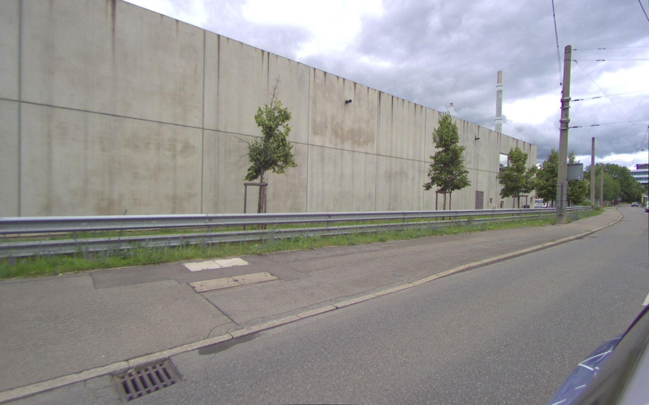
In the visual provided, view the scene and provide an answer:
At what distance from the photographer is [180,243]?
8050mm

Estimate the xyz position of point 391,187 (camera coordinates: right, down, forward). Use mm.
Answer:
(4394, -671, 20610)

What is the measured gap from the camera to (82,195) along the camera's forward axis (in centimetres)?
1040

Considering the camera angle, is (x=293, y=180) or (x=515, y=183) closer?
(x=293, y=180)

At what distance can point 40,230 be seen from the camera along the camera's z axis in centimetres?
646

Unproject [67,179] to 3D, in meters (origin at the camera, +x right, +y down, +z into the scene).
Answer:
(-7.64, -0.56, 10.12)

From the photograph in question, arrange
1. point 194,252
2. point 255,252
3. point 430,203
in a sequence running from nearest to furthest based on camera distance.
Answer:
1. point 194,252
2. point 255,252
3. point 430,203

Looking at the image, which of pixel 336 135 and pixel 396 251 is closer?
pixel 396 251

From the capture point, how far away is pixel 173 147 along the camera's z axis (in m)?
12.1

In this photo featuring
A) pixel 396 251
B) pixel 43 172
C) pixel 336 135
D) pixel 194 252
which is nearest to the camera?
pixel 194 252

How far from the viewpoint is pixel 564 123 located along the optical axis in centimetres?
2149

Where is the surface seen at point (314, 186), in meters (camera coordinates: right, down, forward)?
(-0.27, -0.59, 16.55)

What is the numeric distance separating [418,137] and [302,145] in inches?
391

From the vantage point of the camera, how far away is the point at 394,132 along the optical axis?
814 inches

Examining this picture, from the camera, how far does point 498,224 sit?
17.1 metres

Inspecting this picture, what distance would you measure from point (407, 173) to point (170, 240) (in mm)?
16727

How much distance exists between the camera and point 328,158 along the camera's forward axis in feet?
56.2

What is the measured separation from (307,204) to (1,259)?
11431mm

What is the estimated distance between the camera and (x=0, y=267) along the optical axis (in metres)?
5.66

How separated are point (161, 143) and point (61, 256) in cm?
608

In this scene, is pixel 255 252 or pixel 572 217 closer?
pixel 255 252

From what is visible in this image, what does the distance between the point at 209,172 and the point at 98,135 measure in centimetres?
376

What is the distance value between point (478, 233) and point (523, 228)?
463cm
